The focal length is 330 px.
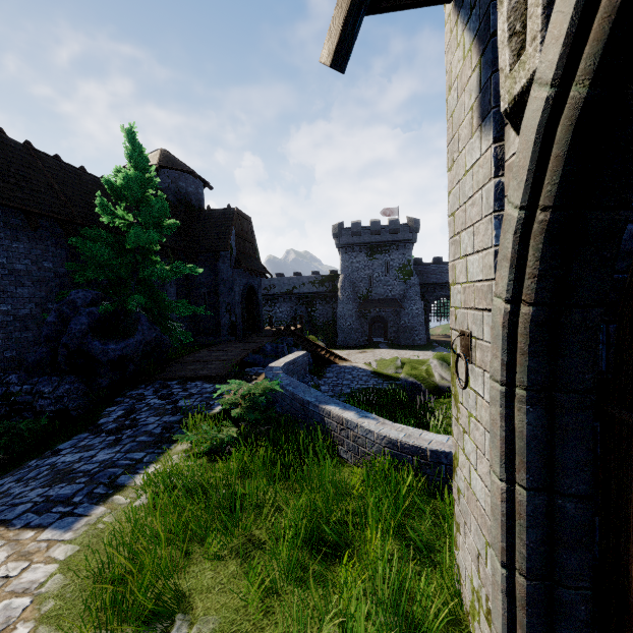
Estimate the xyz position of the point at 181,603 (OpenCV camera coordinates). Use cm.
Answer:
(-118, 253, 286)

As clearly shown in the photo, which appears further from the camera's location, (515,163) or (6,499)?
(6,499)

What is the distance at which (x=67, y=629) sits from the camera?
2.69 m

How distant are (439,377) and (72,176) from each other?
20.0 metres

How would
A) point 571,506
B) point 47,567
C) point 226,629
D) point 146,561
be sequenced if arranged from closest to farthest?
point 571,506 < point 226,629 < point 146,561 < point 47,567

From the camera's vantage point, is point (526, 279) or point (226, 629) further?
point (226, 629)

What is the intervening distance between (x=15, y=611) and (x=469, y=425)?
4.19m

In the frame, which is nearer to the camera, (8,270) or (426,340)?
(8,270)

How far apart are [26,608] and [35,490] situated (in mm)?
2737

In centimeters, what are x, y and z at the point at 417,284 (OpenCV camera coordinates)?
(1403, -439, 4486)

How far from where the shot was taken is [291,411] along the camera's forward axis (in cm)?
716

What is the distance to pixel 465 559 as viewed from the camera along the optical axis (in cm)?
255

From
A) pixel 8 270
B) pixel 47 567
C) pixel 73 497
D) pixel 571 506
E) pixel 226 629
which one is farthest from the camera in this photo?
pixel 8 270

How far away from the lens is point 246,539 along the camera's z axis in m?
3.58

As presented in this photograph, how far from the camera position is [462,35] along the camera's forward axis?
2215 mm

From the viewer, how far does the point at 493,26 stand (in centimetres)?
175

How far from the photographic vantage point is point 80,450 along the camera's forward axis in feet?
21.3

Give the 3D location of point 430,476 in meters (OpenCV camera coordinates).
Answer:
(1.49, 2.08, 4.20)

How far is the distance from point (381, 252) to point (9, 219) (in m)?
39.6

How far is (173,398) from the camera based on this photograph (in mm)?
9124

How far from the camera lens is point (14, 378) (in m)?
10.0

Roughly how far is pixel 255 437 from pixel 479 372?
5.09 metres

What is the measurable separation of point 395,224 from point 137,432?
138ft
